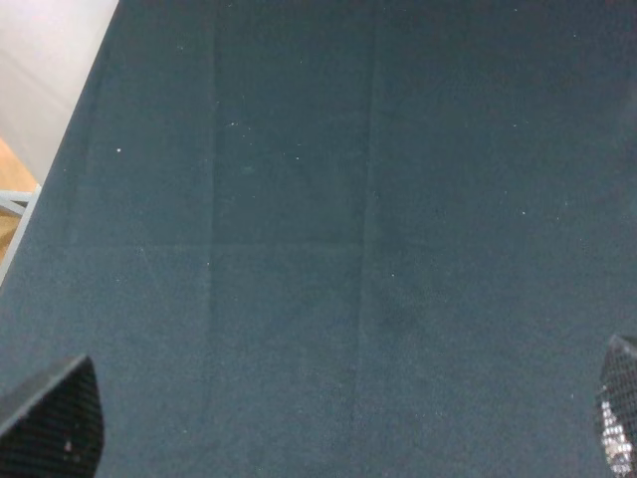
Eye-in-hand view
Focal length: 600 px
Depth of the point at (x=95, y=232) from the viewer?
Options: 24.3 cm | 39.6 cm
39.6 cm
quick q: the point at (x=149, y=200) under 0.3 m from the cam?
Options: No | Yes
No
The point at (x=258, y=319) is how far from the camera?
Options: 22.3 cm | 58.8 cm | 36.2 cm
36.2 cm
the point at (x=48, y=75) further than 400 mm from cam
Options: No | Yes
Yes
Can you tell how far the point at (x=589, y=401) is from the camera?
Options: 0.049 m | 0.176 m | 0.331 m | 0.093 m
0.331 m
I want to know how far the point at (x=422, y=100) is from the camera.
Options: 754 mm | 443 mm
443 mm
